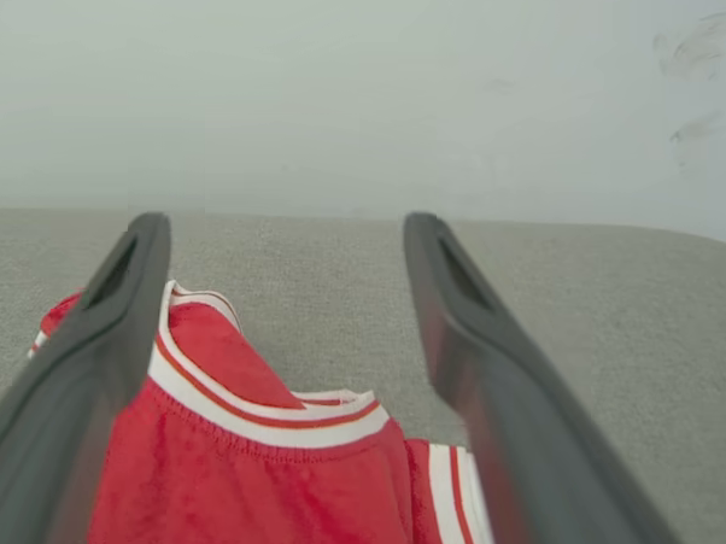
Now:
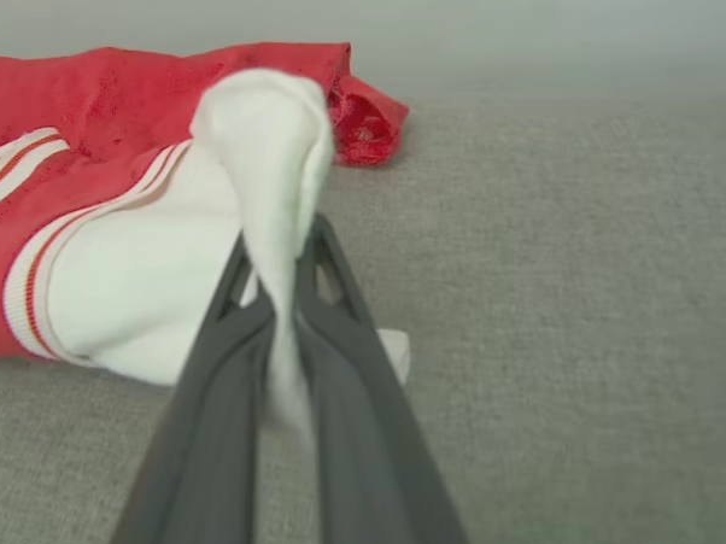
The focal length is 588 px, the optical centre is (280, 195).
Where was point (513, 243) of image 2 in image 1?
hidden
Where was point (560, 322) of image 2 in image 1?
hidden
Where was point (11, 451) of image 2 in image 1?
hidden
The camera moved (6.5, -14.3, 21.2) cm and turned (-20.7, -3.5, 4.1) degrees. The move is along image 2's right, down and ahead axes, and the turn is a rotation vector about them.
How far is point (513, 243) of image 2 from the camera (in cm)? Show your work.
Match in image 1: hidden, so can't triangulate
Estimated depth ≈ 22.2 cm
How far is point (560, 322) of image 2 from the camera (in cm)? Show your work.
Match in image 1: hidden, so can't triangulate
Estimated depth ≈ 19.7 cm
